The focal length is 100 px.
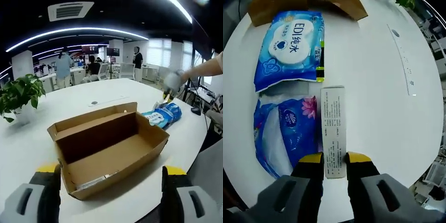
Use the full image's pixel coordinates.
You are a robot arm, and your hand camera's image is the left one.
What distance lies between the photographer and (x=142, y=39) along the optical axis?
13.742 feet

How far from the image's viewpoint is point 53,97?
757 millimetres

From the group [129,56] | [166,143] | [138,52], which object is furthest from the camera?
[129,56]

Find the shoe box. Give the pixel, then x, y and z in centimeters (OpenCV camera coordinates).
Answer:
(107, 148), at (-1.3, 12.5, 31.2)

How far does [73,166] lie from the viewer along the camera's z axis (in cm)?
24.7

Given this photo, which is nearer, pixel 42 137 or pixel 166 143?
pixel 166 143

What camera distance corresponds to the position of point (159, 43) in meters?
3.582

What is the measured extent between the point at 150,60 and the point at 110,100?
4.952 m

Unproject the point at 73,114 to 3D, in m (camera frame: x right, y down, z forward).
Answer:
(-0.208, 0.011, 0.511)

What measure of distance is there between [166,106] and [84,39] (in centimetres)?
615.3

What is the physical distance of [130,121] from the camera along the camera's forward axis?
1.154 ft

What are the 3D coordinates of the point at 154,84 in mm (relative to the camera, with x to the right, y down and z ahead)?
(1909, -1239, 3933)

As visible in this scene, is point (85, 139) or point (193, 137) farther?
point (193, 137)

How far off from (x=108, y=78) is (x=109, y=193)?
4099mm

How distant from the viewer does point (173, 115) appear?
434mm

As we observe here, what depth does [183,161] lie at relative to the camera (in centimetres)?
24.0

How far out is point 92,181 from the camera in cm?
18.7

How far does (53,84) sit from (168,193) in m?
3.639
